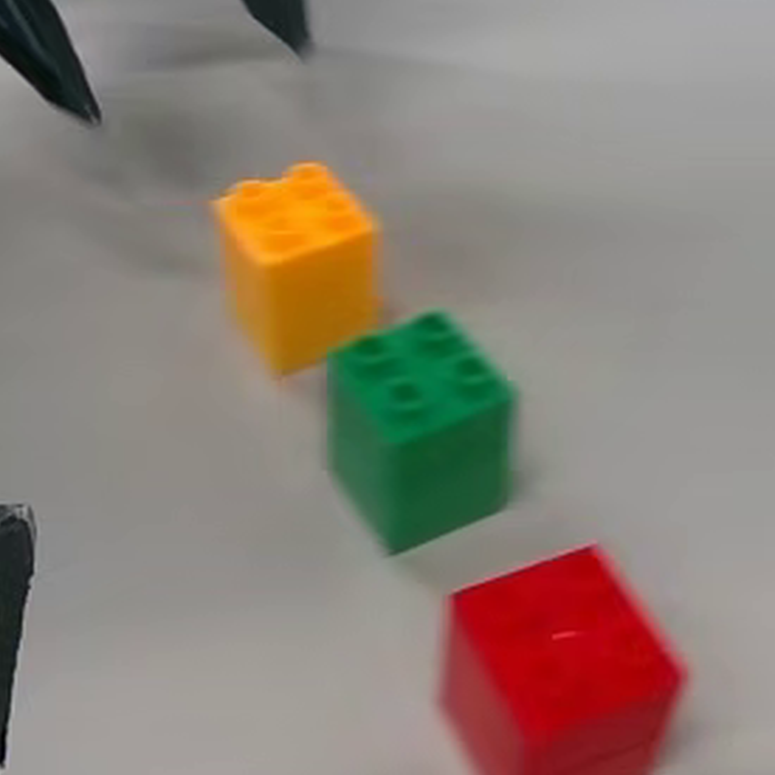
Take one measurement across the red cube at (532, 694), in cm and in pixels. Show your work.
True size ≈ 4.1 cm
Edges: (459, 731), (659, 632)
Size in the image = √((659 - 459)² + (731 - 632)²) = 223 px
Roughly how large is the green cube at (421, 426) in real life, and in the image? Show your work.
True size ≈ 4.6 cm
Edges: (385, 334), (461, 525)
Size in the image = √((461 - 385)² + (525 - 334)²) = 206 px
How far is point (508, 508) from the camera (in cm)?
25.2
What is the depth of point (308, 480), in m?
0.262
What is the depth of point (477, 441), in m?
0.234
